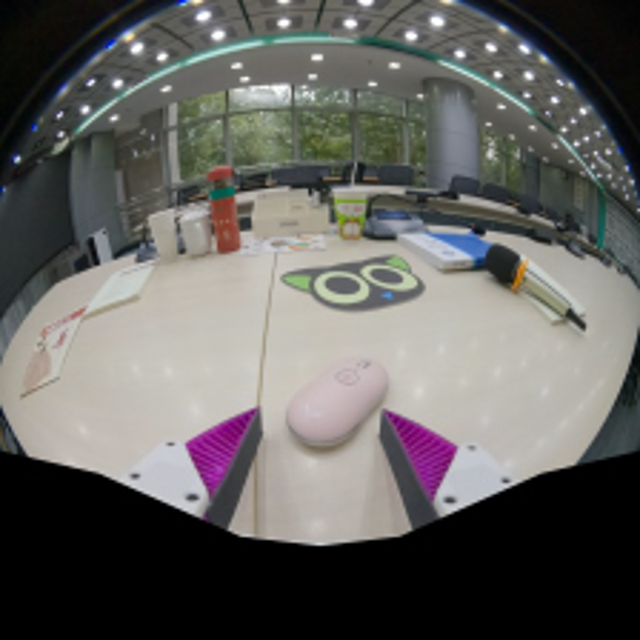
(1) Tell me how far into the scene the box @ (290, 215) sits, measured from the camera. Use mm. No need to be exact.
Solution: about 655 mm
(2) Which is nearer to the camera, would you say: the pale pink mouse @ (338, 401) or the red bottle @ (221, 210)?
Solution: the pale pink mouse
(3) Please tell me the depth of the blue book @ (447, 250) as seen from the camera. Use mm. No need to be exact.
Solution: about 491 mm
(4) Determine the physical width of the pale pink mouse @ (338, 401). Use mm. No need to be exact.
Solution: about 53 mm
